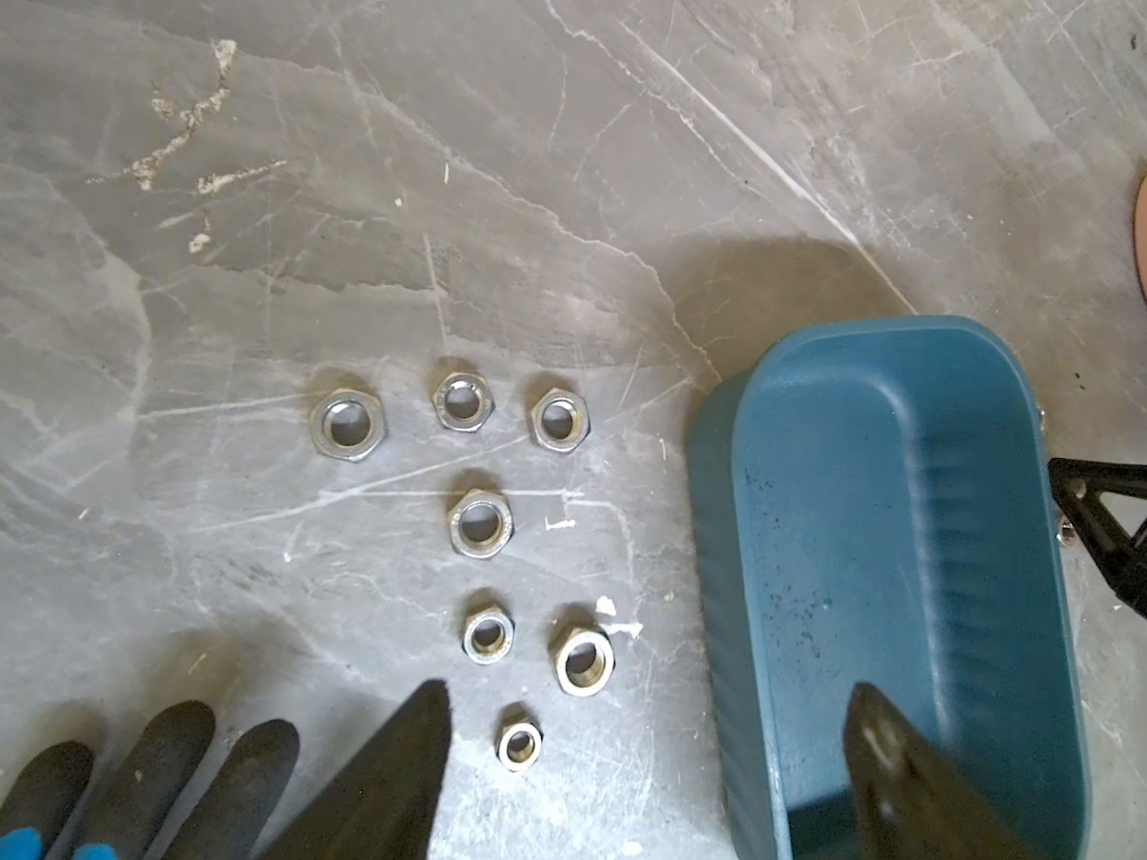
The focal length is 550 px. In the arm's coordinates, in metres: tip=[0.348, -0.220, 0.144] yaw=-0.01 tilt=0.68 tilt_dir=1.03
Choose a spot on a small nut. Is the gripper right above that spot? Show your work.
Small nut: pixel (480, 515)
Spot straight below the gripper: (511, 571)
Gap right in the image ≈ -0.012 m
Gap up in the image ≈ 0.022 m
Image right, in the arm's axes = (cos(yaw), sin(yaw)) = (cos(-0.01), sin(-0.01)) = (1.000, -0.010)
Image up, in the arm's axes = (-sin(yaw), cos(yaw)) = (0.010, 1.000)
Move = gap right × image right + gap up × image up = -0.012 × (1.000, -0.010) + 0.022 × (0.010, 1.000) = (-0.012, 0.022) m
Target = tip + move = (0.348, -0.220) + (-0.012, 0.022) = (0.336, -0.198) m
Distance to move = √((-0.012)² + 0.022²) = 0.025 m
Lined up (within 0.02 m)? 0.025 ≥ 0.02, so no
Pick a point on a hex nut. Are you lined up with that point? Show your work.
Hex nut: pixel (582, 681)
Spot straight below the gripper: (511, 571)
Gap right in the image ≈ 0.029 m
Gap up in the image ≈ -0.042 m
Image right, in the arm's axes = (cos(yaw), sin(yaw)) = (cos(-0.01), sin(-0.01)) = (1.000, -0.010)
Image up, in the arm's axes = (-sin(yaw), cos(yaw)) = (0.010, 1.000)
Move = gap right × image right + gap up × image up = 0.029 × (1.000, -0.010) + (-0.042) × (0.010, 1.000) = (0.029, -0.042) m
Target = tip + move = (0.348, -0.220) + (0.029, -0.042) = (0.377, -0.262) m
Distance to move = √(0.029² + (-0.042)²) = 0.051 m
Lined up (within 0.02 m)? 0.051 ≥ 0.02, so no
